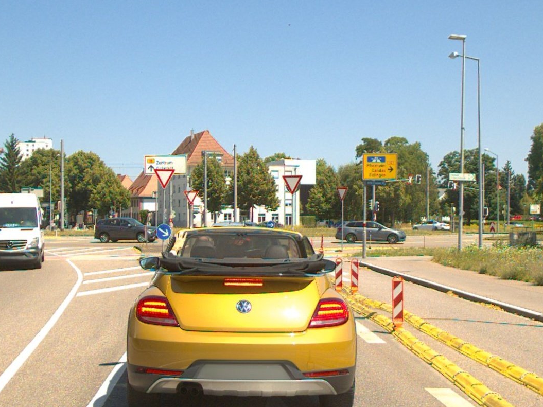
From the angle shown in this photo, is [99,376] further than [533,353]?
No

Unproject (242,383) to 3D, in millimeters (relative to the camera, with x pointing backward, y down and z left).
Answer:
(-5692, 1175, 204)

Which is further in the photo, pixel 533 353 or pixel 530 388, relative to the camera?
pixel 533 353

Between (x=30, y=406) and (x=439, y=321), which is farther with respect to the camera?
(x=439, y=321)

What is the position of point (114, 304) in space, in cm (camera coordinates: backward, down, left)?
(-1529, 179, 291)

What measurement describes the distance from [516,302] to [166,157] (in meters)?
22.6

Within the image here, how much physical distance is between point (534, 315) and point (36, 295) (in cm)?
1011

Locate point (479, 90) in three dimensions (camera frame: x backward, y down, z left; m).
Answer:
(-43.85, -5.62, -10.86)

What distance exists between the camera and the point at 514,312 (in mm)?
14697

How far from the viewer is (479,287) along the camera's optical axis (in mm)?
18949

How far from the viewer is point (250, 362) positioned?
5760 mm

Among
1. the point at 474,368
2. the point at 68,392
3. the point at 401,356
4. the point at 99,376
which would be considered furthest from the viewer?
the point at 401,356

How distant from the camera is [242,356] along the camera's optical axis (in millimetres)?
5716

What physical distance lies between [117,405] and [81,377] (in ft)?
8.12

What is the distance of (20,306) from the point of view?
49.8 ft

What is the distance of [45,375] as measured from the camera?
8.28 metres

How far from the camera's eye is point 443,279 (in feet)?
70.9

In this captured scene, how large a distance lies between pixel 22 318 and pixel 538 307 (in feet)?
28.8

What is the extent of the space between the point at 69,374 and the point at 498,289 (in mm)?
12085

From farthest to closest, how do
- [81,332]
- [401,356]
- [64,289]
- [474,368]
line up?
[64,289] > [81,332] > [401,356] > [474,368]

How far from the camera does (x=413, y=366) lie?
901cm

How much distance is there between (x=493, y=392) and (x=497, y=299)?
30.7ft

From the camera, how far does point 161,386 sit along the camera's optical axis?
19.1 ft
